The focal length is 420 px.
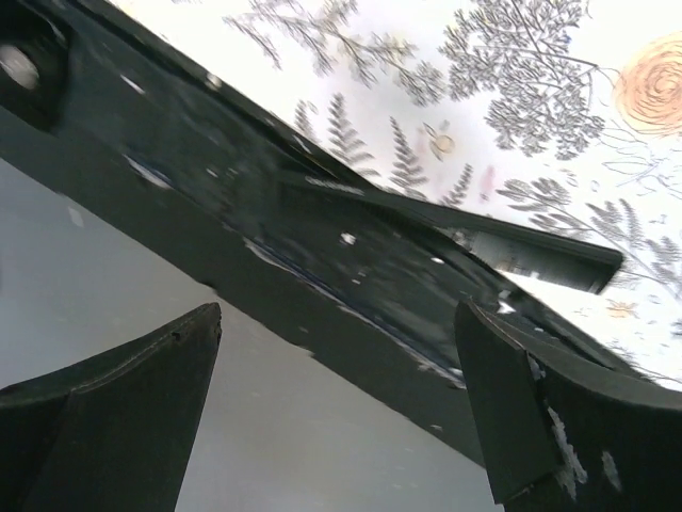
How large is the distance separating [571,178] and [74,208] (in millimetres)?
311

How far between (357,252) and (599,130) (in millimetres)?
134

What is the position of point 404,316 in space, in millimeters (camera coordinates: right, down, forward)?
(39, 34, 261)

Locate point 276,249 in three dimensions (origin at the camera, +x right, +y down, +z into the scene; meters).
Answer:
(-0.040, -0.007, 0.261)

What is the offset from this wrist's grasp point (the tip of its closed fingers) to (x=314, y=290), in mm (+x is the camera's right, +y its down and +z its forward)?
(-15, 0, 117)

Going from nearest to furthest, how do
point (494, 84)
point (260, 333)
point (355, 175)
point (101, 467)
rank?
point (101, 467), point (494, 84), point (355, 175), point (260, 333)

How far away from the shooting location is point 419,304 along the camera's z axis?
0.253m

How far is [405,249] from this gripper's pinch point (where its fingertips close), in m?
0.100

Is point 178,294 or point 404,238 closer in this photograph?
point 404,238

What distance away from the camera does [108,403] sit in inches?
3.07

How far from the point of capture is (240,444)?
1.230 ft

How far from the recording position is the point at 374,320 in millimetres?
267

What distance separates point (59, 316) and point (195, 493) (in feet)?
0.777

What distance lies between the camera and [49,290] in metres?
0.344

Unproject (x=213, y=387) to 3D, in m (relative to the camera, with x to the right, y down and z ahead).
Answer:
(-0.106, 0.105, 0.346)

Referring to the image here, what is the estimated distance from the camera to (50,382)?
0.260 feet

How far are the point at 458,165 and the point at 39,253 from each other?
32.0cm

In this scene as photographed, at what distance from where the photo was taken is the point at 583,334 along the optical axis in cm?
23.1

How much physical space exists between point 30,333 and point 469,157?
1.348 ft

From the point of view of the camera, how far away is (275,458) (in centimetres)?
37.0

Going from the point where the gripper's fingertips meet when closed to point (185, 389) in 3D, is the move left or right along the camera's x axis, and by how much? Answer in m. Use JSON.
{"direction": "left", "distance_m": 0.042}

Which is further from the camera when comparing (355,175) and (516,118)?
(355,175)

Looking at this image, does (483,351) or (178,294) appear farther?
(178,294)

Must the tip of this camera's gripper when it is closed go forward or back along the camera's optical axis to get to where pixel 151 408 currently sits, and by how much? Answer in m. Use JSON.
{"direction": "back", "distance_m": 0.054}

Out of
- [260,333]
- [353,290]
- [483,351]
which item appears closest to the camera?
[483,351]

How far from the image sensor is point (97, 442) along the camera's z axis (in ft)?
0.245

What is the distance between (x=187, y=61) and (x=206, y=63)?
0.013 m
